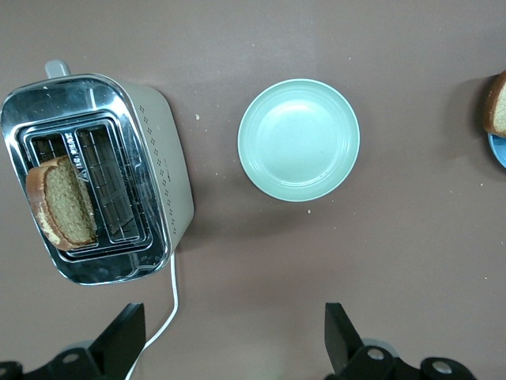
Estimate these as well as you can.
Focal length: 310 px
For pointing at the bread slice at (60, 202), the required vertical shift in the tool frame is up.
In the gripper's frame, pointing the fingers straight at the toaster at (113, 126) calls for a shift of 14.7 cm left and 12.1 cm up.
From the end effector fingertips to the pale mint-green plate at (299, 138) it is 39.4 cm.
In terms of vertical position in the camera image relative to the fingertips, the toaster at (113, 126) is further up.
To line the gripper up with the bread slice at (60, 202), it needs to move 20.7 cm left.
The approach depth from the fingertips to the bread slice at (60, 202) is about 17.7 cm.
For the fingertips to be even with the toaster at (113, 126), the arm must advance 18.4 cm.
